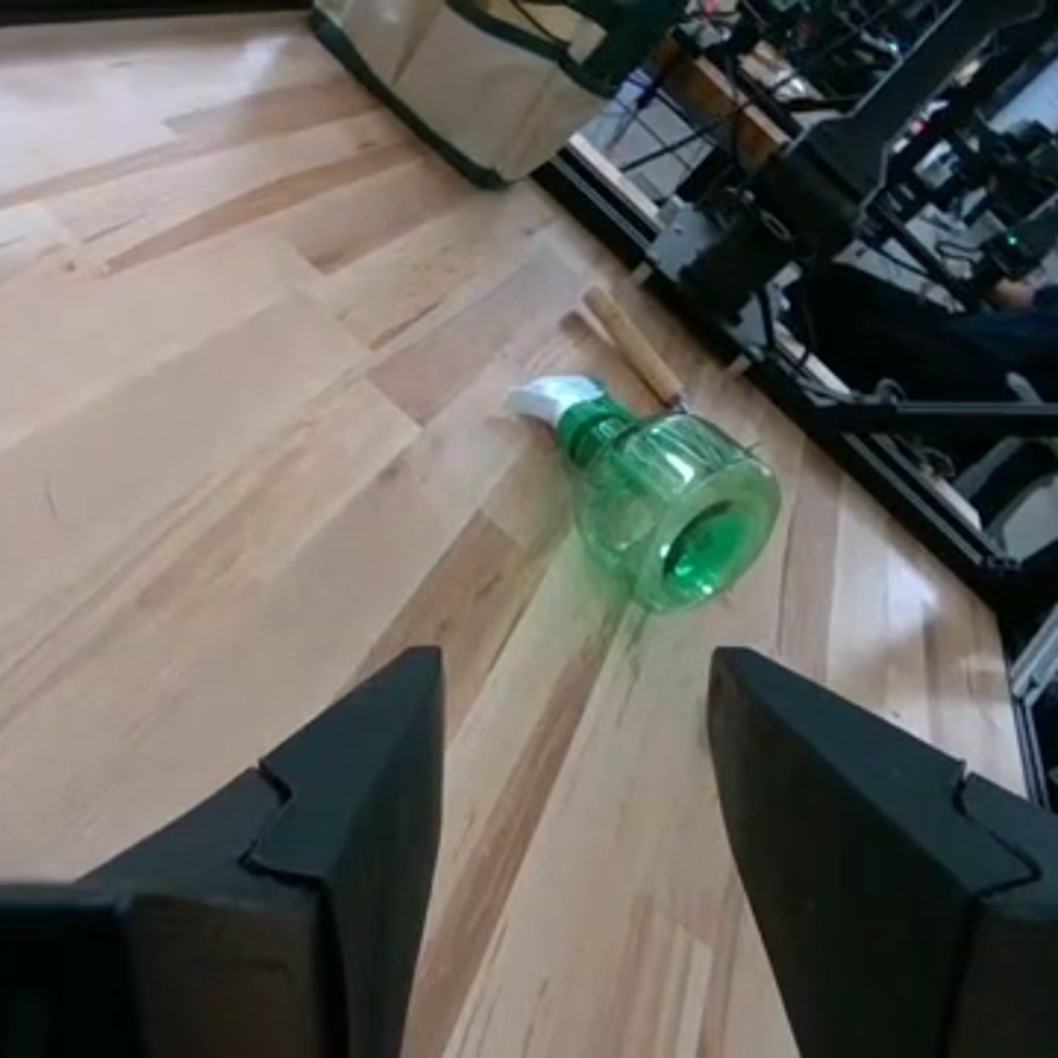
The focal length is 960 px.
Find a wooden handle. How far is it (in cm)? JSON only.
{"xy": [606, 310], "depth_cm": 65.8}
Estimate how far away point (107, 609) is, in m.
0.298
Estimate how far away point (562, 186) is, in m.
0.771
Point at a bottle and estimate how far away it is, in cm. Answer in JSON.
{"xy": [677, 495], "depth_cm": 42.3}
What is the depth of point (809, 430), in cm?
79.4
